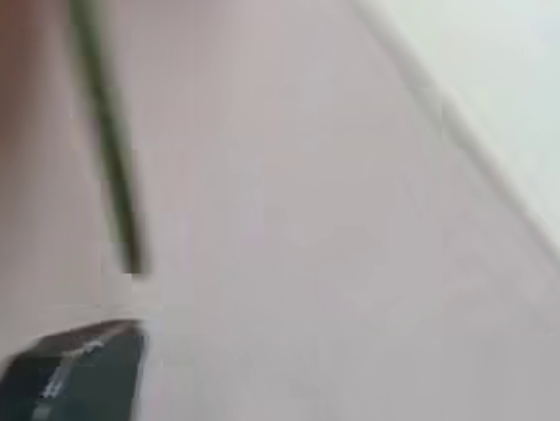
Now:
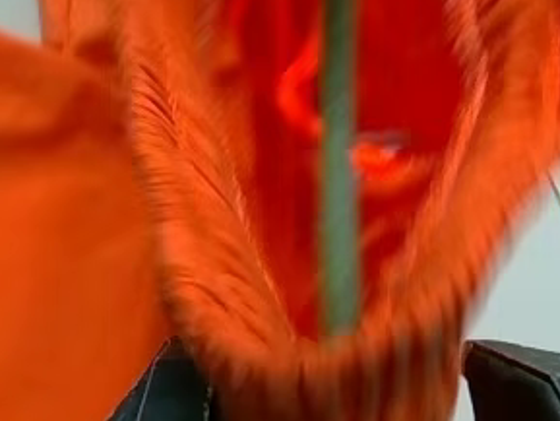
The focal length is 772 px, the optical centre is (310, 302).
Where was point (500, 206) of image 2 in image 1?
moved
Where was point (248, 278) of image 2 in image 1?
moved
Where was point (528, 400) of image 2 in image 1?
on the gripper
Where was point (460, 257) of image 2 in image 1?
moved
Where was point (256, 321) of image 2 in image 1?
moved
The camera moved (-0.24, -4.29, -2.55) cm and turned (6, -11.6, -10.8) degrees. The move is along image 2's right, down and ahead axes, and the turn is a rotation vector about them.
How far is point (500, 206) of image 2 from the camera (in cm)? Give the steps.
In image 1: it moved, so can't triangulate
Estimated depth ≈ 7.9 cm
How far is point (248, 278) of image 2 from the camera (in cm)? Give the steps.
In image 1: it moved, so can't triangulate
Estimated depth ≈ 7.5 cm
